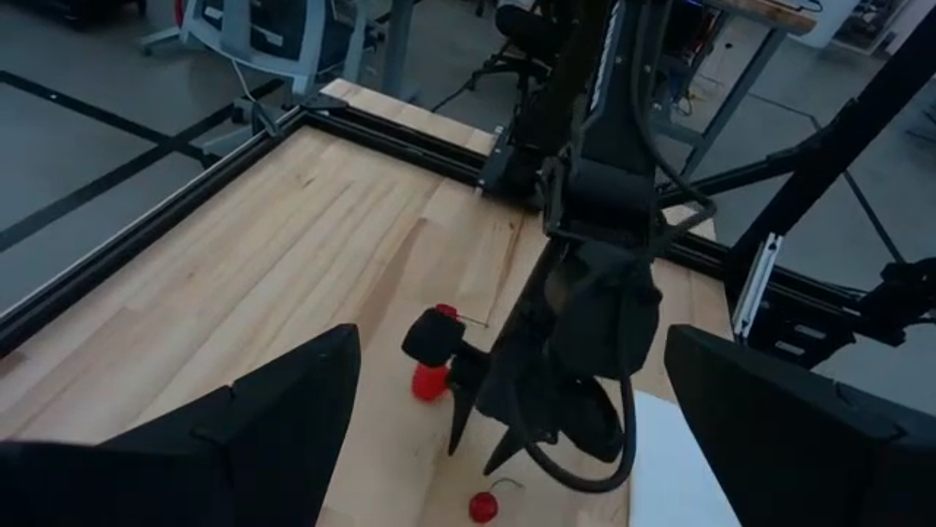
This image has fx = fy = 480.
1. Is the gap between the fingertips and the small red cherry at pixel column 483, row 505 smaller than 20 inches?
Yes.
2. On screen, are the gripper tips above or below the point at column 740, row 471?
Above.
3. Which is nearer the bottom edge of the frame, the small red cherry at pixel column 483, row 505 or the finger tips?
The small red cherry at pixel column 483, row 505.
